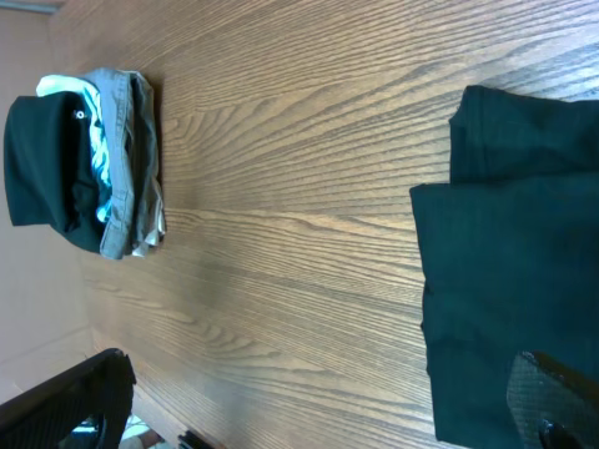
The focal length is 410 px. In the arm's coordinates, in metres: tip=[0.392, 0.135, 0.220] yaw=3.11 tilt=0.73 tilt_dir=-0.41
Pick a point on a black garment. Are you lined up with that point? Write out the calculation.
Black garment: at (569, 230)
Going straight down, the gripper lands at: (519, 244)
Gap right in the picture ≈ 0.023 m
Gap up in the picture ≈ 0.012 m
Picture right, in the arm's axes = (cos(yaw), sin(yaw)) = (cos(3.11), sin(3.11)) = (-1.000, 0.032)
Picture up, in the arm's axes = (-sin(yaw), cos(yaw)) = (-0.032, -1.000)
Move = gap right × picture right + gap up × picture up = 0.023 × (-1.000, 0.032) + 0.012 × (-0.032, -1.000) = (-0.023, -0.011) m
New position = tip + move = (0.392, 0.135) + (-0.023, -0.011) = (0.369, 0.124) m
Length of the move = √((-0.023)² + (-0.011)²) = 0.025 m
Lined up (within 0.02 m)? 0.025 ≥ 0.02, so no
